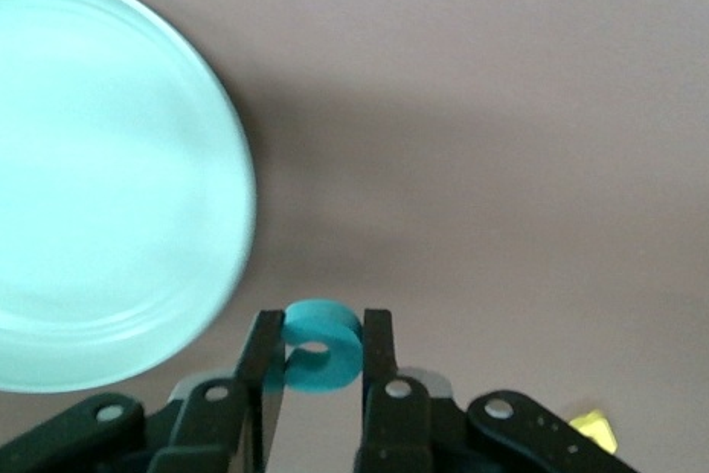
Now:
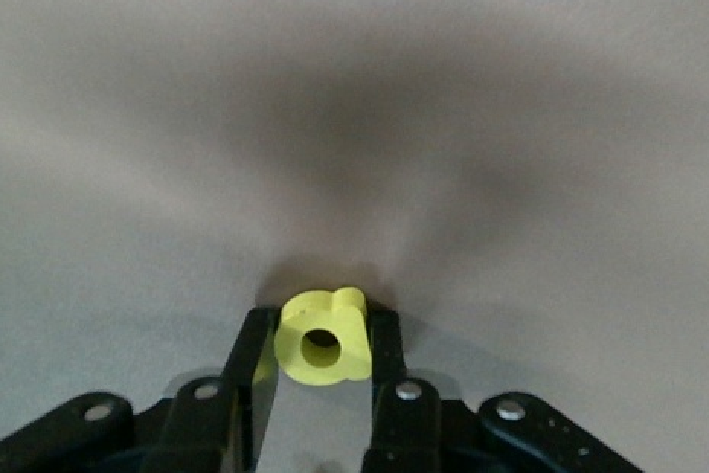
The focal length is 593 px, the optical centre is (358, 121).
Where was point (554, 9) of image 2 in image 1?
[668, 275]
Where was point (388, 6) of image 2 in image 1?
[601, 288]
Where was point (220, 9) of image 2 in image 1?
[531, 304]
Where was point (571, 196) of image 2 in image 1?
[690, 344]
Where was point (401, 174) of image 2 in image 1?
[615, 352]
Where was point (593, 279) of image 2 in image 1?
[708, 378]
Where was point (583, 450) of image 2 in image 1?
on the gripper
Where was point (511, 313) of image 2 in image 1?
[673, 401]
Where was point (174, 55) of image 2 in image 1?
[512, 325]
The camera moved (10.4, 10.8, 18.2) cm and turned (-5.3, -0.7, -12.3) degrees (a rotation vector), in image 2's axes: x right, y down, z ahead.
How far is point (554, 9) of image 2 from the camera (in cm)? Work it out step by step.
In image 1: (668, 275)
Lens distortion: small
With the camera's turn undone = (668, 275) rotated by (5.3, 0.7, 12.3) degrees = (636, 280)
Shift in y = 280 - 9 = 271 px
Pixels from centre = 280 - 121 = 159 px
Depth = (focal length * move down - pixels from centre * move ahead) / shift = (593 * 10.8 - 159 * 18.2) / 271 = (6404.4 - 2893.8) / 271 = 3510.6 / 271 = 13.0 cm
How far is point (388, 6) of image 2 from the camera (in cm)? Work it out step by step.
In image 1: (601, 288)
Lens distortion: small
With the camera's turn undone = (601, 288) rotated by (5.3, 0.7, 12.3) degrees = (569, 278)
Shift in y = 278 - 6 = 272 px
Pixels from centre = 278 - 121 = 157 px
Depth = (focal length * move down - pixels from centre * move ahead) / shift = (593 * 10.8 - 157 * 18.2) / 272 = (6404.4 - 2857.4) / 272 = 3547 / 272 = 13.0 cm
